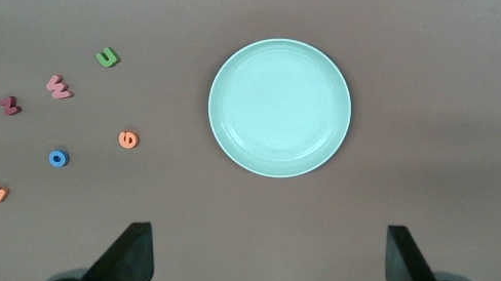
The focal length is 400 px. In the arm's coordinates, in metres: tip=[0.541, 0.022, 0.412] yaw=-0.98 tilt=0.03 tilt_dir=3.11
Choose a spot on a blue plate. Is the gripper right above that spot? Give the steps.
Blue plate: pixel (279, 104)
Where the gripper would land: (294, 90)
Error right in the picture ≈ -0.022 m
Error up in the picture ≈ -0.020 m
Picture right, in the arm's axes = (cos(yaw), sin(yaw)) = (cos(-0.98), sin(-0.98)) = (0.557, -0.830)
Picture up, in the arm's axes = (-sin(yaw), cos(yaw)) = (0.830, 0.557)
Move = error right * picture right + error up * picture up = -0.022 * (0.557, -0.830) + (-0.020) * (0.830, 0.557) = (-0.029, 0.007) m
Goal = tip + move = (0.541, 0.022) + (-0.029, 0.007) = (0.512, 0.029) m
Distance to move = sqrt((-0.029)^2 + 0.007^2) = 0.030 m
Lined up (within 0.02 m)? 0.030 >= 0.02, so no
